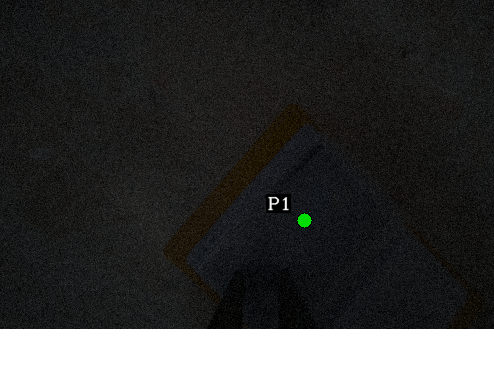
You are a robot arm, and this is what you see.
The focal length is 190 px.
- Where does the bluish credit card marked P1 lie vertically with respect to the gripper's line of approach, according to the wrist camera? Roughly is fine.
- 2 cm up
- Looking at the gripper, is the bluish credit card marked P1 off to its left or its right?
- right
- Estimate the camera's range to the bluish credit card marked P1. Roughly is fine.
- 10 cm
